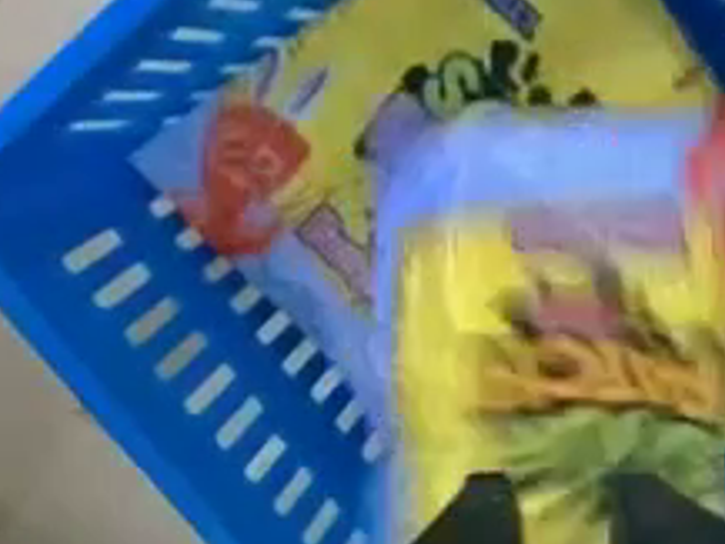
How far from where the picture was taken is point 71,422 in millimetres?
234

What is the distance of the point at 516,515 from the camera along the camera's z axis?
0.308 feet

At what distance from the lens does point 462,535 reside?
0.088 meters

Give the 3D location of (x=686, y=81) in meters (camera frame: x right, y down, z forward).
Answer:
(0.051, -0.030, 0.166)

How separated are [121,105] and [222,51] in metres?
0.017

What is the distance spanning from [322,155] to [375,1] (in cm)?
2.6

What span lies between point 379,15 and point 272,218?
0.038 meters

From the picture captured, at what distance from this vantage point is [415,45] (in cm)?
17.2

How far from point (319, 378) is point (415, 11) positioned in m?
0.066

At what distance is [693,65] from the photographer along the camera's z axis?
16.7cm

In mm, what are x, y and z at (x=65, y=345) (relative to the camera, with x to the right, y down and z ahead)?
(-43, 11, 162)

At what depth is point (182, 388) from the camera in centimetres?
17.7

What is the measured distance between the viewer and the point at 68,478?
0.786 ft

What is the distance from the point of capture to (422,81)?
0.567ft

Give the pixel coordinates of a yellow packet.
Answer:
(596, 325)
